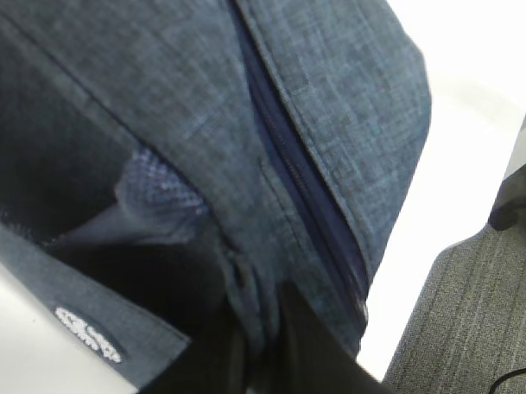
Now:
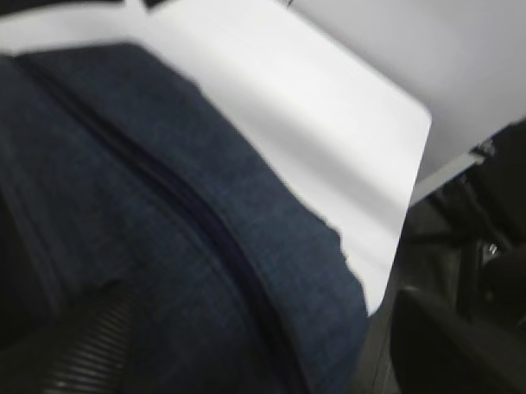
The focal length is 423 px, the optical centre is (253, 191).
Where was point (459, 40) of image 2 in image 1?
out of view
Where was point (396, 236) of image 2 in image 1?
[511, 130]
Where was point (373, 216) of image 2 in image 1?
[479, 107]
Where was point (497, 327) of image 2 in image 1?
out of view
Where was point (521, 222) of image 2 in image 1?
out of view
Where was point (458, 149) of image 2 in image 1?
out of view
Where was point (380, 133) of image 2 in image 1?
[490, 17]
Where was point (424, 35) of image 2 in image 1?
out of view
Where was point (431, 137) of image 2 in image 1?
out of view
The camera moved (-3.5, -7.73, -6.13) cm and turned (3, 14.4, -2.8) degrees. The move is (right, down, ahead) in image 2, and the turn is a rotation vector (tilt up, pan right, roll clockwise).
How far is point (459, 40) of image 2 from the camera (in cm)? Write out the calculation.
In image 1: out of view, so can't triangulate
Depth by eye ≈ 63.0 cm
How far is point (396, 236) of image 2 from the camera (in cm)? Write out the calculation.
In image 1: (511, 130)
Lens distortion: small
With the camera's turn undone = (511, 130) rotated by (-3, -14.4, 2.8) degrees = (383, 167)
Disparity in y = 167 - 236 = -69 px
Pixels from centre = 167 - 191 = -24 px
Depth = (focal length × move down - pixels from centre × move ahead) / disparity = (423 × (-7.73) - (-24) × (-6.13)) / (-69) = (-3269.79 - 147.12) / (-69) = -3416.91 / (-69) = 49.5 cm
